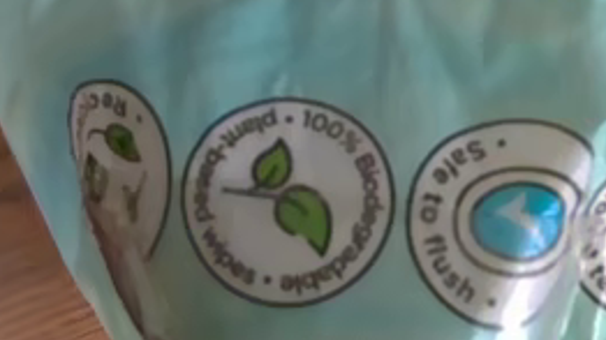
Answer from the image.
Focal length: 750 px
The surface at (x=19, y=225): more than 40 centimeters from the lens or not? No.
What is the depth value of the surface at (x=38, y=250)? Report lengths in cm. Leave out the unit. 16.1
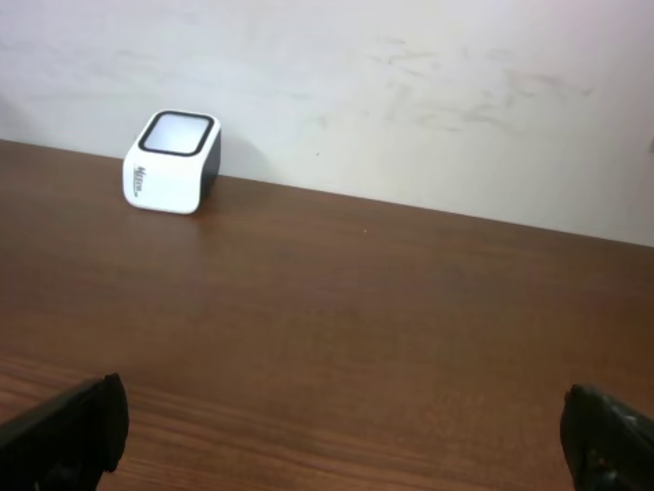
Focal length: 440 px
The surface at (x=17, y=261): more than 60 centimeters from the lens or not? No.
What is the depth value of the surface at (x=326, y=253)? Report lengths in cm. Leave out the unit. 49.5
